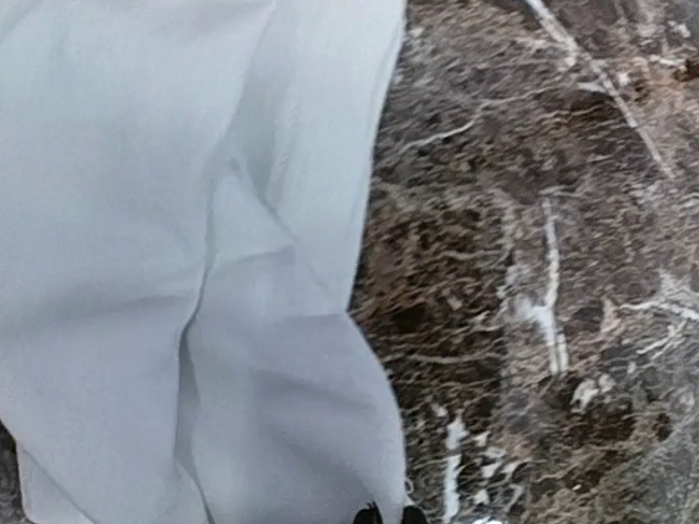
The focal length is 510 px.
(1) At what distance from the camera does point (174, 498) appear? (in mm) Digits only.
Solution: 108
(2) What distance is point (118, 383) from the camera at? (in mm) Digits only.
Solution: 105
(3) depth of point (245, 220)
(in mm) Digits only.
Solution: 127
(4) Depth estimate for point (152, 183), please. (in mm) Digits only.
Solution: 121
